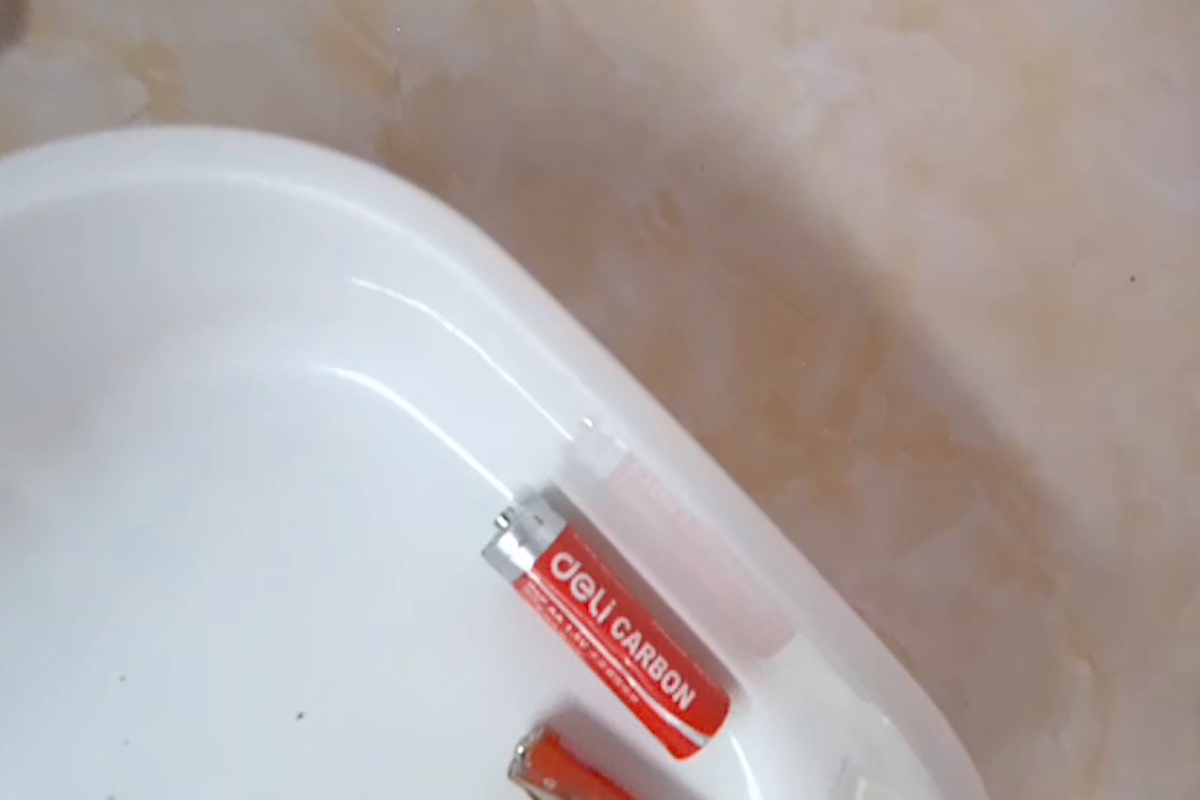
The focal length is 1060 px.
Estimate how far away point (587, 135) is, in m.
0.193
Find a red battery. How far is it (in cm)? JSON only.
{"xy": [566, 579], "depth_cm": 17.9}
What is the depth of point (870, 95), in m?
0.206
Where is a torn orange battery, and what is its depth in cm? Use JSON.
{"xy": [557, 777], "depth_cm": 18.0}
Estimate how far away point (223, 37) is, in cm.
18.0
